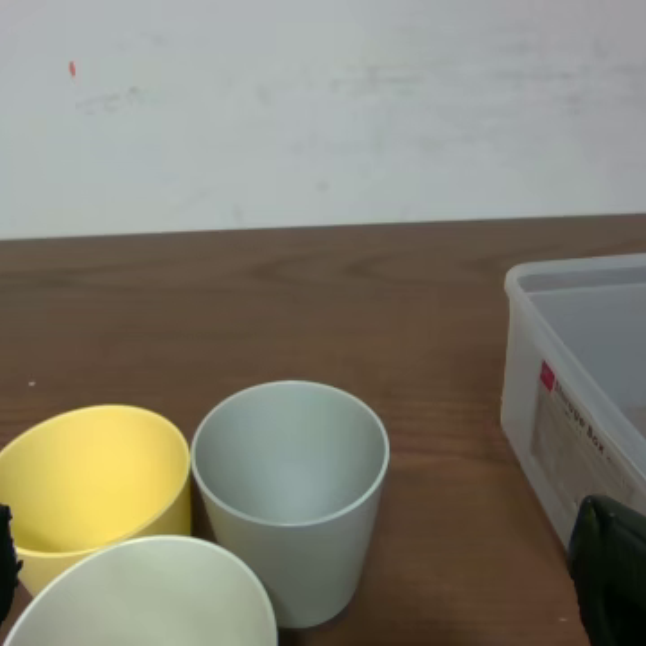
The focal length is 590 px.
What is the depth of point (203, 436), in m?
0.23
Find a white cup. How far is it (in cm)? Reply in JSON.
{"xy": [158, 591], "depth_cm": 19.1}
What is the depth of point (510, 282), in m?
0.29
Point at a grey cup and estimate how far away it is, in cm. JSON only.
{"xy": [289, 442], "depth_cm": 26.7}
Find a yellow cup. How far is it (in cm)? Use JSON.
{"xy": [87, 476], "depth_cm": 25.5}
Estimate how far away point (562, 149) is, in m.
0.55
